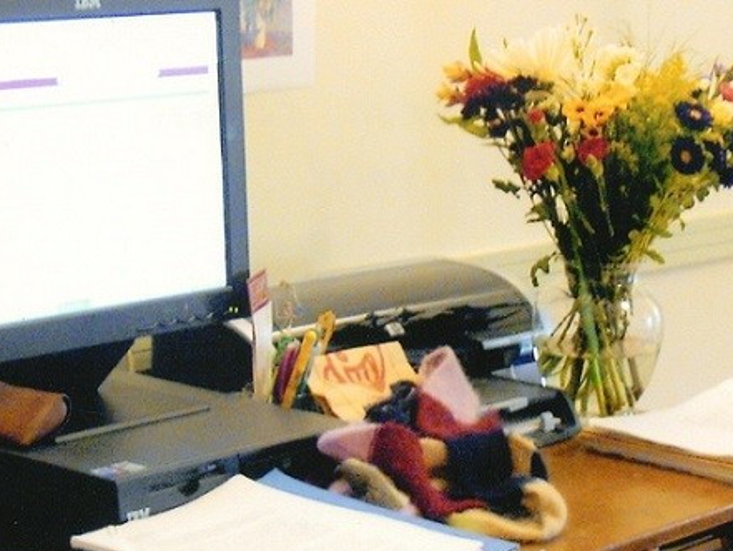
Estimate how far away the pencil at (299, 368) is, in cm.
206.8
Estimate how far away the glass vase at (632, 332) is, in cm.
238.7
